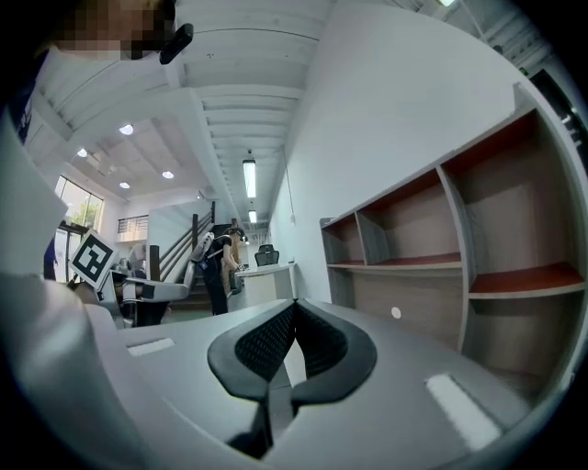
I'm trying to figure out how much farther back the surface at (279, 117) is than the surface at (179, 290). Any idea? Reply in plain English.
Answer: The front-to-back separation from the surface at (179, 290) back to the surface at (279, 117) is 141.0 centimeters.
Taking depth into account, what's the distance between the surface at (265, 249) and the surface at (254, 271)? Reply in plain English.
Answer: The surface at (265, 249) and the surface at (254, 271) sit about 186.6 centimeters from each other.
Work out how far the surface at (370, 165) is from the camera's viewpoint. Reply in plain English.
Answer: Measured from the camera, the surface at (370, 165) is 53.8 centimeters away.
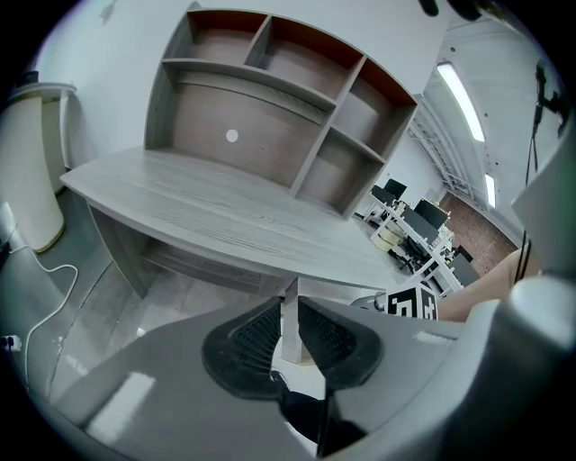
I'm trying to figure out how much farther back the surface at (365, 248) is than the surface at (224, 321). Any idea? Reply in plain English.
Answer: The front-to-back separation from the surface at (224, 321) back to the surface at (365, 248) is 35.2 centimeters.
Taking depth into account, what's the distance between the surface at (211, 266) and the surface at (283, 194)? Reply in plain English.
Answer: The surface at (211, 266) and the surface at (283, 194) sit about 49.8 centimeters from each other.
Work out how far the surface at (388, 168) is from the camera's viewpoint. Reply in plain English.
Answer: Measured from the camera, the surface at (388, 168) is 266.5 centimeters away.
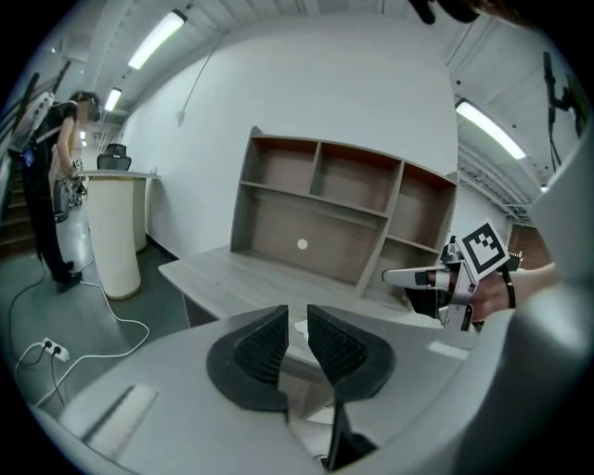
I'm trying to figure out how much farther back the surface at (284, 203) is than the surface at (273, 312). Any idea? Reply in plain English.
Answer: The front-to-back separation from the surface at (273, 312) back to the surface at (284, 203) is 56.6 centimeters.
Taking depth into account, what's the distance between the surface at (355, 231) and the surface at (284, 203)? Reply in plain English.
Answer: The surface at (355, 231) and the surface at (284, 203) sit about 35.5 centimeters from each other.
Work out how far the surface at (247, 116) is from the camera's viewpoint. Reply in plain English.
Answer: Measured from the camera, the surface at (247, 116) is 65.8 centimeters away.
